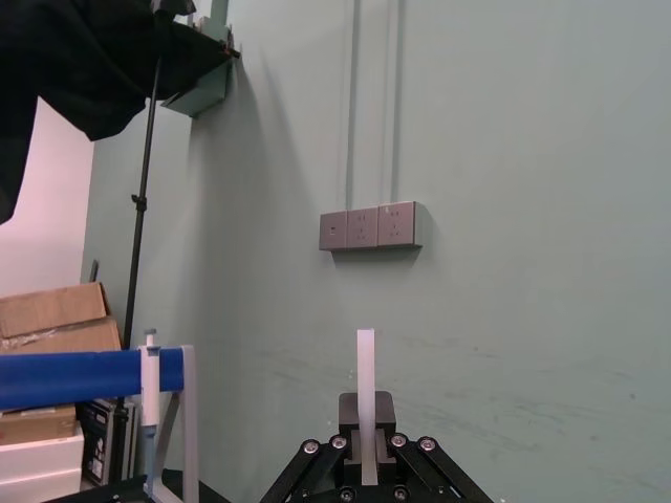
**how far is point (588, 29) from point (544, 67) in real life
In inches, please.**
~3.0 inches

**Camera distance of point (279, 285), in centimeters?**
~111.9 centimeters

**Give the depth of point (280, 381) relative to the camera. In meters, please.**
~1.078 meters

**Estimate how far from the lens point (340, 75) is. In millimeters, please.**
~1032 millimeters

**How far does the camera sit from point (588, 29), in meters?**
~0.655 meters

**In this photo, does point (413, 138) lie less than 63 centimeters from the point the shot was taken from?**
No

